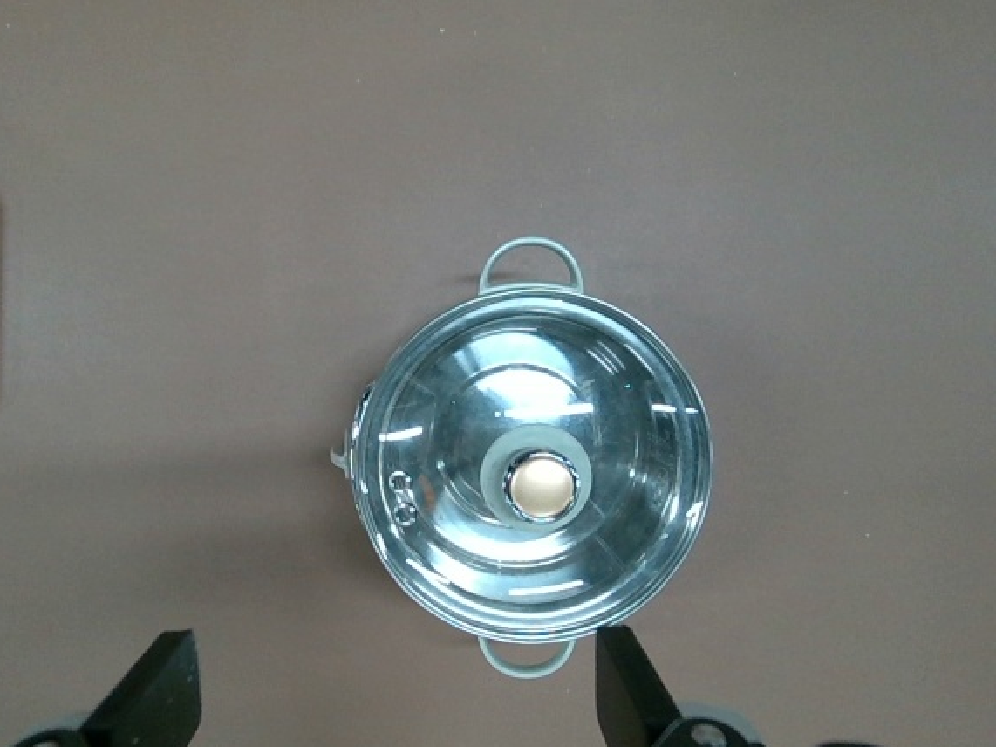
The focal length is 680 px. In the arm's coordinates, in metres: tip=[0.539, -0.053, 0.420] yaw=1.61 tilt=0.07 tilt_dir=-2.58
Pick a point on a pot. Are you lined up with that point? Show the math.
Pot: pixel (525, 459)
Spot straight below the gripper: (441, 437)
Offset right in the picture ~ 0.056 m
Offset up in the picture ~ 0.004 m
Picture right, in the arm's axes = (cos(yaw), sin(yaw)) = (cos(1.61), sin(1.61)) = (-0.039, 0.999)
Picture up, in the arm's axes = (-sin(yaw), cos(yaw)) = (-0.999, -0.039)
Move = offset right * picture right + offset up * picture up = 0.056 * (-0.039, 0.999) + 0.004 * (-0.999, -0.039) = (-0.006, 0.056) m
Goal = tip + move = (0.539, -0.053) + (-0.006, 0.056) = (0.533, 0.003) m
Distance to move = sqrt((-0.006)**2 + 0.056**2) = 0.056 m
Lined up (within 0.02 m)? 0.056 >= 0.02, so no
